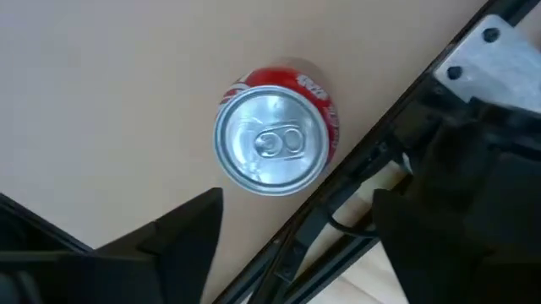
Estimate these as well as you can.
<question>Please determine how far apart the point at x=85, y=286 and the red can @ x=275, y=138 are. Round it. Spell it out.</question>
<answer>Ten centimetres</answer>
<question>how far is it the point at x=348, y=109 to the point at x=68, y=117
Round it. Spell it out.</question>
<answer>Twenty-nine centimetres</answer>
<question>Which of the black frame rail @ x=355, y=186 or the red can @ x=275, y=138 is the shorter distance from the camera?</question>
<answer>The red can</answer>
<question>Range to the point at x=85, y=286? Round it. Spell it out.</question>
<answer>Four centimetres</answer>
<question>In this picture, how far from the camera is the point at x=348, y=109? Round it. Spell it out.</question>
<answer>Twenty-three centimetres</answer>
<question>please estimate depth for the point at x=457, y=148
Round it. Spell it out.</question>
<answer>Eleven centimetres</answer>
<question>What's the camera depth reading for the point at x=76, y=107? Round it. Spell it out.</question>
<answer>Twenty-nine centimetres</answer>
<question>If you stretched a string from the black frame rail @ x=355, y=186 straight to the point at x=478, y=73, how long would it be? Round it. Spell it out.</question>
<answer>Twelve centimetres</answer>
